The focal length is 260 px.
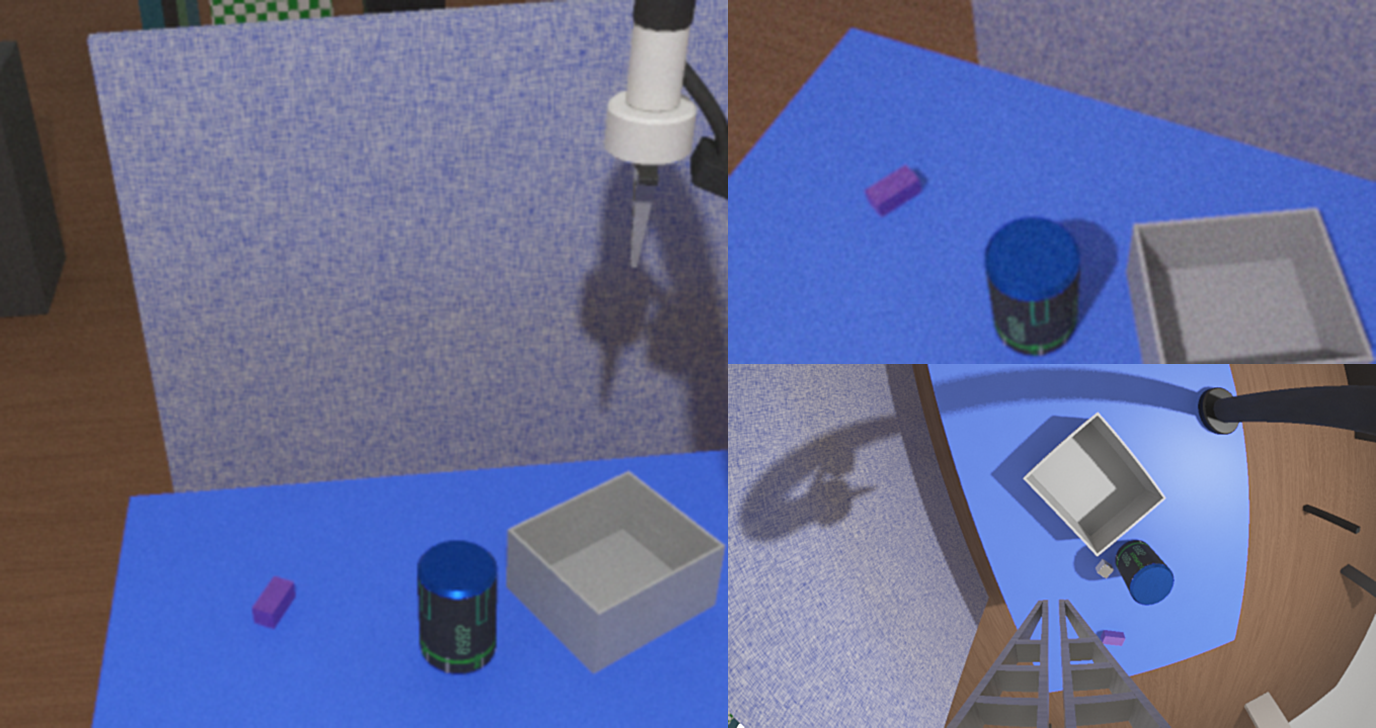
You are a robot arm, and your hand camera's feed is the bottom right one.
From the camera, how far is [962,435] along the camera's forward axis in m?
0.39

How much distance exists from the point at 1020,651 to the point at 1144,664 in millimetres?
628

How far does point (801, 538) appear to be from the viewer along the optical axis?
1.032ft

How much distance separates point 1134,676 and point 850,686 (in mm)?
1546

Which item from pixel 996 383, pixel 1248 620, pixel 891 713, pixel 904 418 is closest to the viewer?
pixel 996 383

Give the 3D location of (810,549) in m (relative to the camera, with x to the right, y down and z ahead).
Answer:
(-0.453, 0.007, 0.334)

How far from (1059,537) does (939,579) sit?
54.6 centimetres

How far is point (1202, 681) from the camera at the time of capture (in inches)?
59.97

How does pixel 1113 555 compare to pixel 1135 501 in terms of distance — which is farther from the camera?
pixel 1113 555

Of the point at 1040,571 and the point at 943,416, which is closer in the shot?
the point at 943,416

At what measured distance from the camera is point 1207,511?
434 mm

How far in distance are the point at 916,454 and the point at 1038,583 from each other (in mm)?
696

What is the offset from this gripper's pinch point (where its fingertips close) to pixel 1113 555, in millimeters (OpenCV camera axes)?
(114, -4, 372)

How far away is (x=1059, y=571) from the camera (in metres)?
0.48

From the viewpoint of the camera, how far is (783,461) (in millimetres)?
272

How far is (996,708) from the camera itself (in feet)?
0.16

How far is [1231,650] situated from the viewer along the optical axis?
1416 mm

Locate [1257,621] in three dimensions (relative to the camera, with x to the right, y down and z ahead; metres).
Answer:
(1.418, 0.519, 1.328)

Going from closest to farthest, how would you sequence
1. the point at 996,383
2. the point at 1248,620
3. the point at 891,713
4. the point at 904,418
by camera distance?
the point at 996,383 → the point at 891,713 → the point at 904,418 → the point at 1248,620

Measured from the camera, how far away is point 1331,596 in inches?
51.33

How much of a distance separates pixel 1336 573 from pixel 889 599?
2910mm

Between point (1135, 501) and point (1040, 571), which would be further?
point (1040, 571)

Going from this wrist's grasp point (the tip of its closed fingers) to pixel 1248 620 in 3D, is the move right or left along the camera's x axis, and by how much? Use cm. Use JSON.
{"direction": "right", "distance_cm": 129.6}

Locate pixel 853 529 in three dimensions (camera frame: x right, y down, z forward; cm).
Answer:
(-45.1, -3.8, 46.4)

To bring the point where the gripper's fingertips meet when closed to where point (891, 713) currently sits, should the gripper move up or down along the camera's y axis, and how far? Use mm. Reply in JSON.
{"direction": "down", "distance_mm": 349}

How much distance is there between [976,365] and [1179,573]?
1.773 ft

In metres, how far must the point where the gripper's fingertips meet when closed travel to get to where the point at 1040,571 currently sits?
0.39
